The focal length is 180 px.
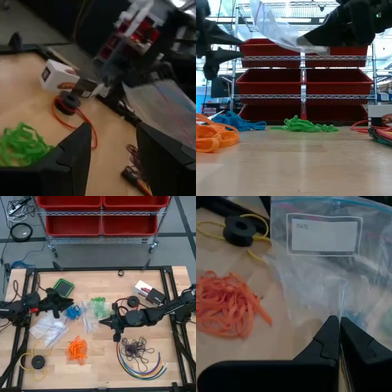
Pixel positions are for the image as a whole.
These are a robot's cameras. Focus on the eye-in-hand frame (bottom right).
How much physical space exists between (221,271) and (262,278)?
76mm

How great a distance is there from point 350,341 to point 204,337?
0.233 meters

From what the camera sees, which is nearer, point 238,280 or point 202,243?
point 238,280

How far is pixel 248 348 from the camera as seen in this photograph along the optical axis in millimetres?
259

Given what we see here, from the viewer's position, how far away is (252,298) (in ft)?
1.006

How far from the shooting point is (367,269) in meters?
0.121

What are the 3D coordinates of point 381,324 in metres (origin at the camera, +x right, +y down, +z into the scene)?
(0.057, 0.020, 0.108)

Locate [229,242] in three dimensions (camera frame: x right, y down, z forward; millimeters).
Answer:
(-144, -118, 426)

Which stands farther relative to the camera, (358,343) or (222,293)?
(222,293)

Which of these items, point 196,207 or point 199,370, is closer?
point 199,370

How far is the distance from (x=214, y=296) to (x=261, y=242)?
24.3cm

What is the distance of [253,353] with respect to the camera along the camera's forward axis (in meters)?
0.255

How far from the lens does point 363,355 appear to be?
0.057 meters

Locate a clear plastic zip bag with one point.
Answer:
(373,289)

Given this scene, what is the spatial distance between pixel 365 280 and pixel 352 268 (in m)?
0.012

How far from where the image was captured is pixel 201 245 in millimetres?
388

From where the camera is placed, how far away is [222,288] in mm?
291

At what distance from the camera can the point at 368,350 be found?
0.060 metres
